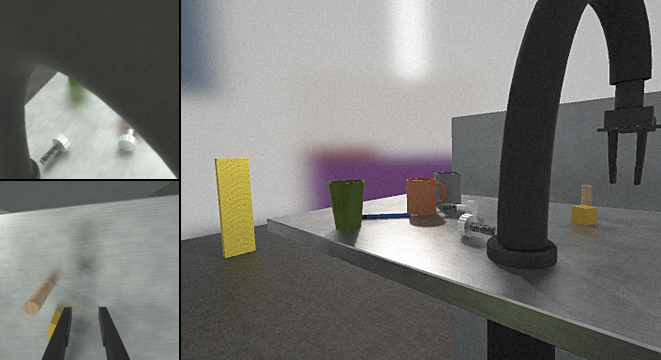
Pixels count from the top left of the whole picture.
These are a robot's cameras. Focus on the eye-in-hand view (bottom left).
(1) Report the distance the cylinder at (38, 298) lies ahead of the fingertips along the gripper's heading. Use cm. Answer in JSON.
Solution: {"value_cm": 1.8}
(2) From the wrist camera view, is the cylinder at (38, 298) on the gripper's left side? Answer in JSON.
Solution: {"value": true}
